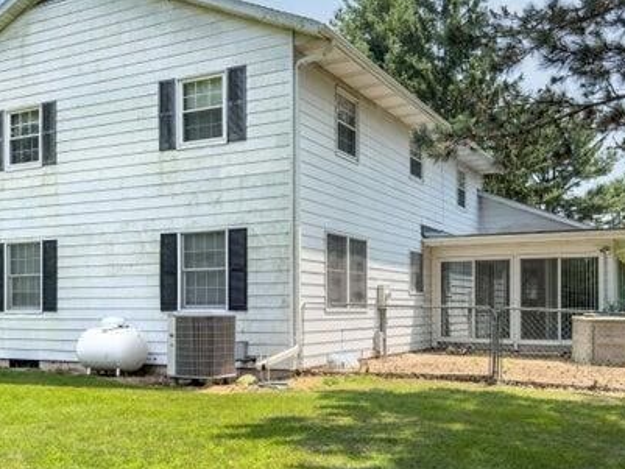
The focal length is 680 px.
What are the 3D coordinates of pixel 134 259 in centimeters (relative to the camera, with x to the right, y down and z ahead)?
(-293, 41, 1111)

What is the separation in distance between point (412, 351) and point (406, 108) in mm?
4860

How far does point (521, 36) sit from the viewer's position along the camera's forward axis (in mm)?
6757

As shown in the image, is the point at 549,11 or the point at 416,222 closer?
the point at 549,11

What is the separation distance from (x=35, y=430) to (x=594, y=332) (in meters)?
9.31

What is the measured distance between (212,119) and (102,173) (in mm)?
2293

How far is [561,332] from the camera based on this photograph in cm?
1446

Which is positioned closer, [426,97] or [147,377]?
[147,377]

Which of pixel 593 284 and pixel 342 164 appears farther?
pixel 593 284

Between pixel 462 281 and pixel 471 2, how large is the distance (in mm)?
16037

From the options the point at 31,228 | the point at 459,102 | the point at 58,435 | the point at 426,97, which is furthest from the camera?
the point at 426,97

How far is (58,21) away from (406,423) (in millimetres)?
9677

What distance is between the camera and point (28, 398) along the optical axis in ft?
26.1

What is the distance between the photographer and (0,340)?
12258 millimetres

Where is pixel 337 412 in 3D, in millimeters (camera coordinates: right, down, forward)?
(260, 1856, 7000)

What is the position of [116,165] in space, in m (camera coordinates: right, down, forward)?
(-3.30, -1.15, 11.41)

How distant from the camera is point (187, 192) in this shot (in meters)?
10.7

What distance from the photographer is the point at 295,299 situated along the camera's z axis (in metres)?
9.83

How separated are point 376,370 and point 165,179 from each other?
4.52m

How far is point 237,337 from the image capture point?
10.1 m

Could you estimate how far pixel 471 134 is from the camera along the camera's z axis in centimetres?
738

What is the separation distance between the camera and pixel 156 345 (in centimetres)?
1076

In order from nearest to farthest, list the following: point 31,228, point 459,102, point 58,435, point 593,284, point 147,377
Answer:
point 58,435 → point 459,102 → point 147,377 → point 31,228 → point 593,284
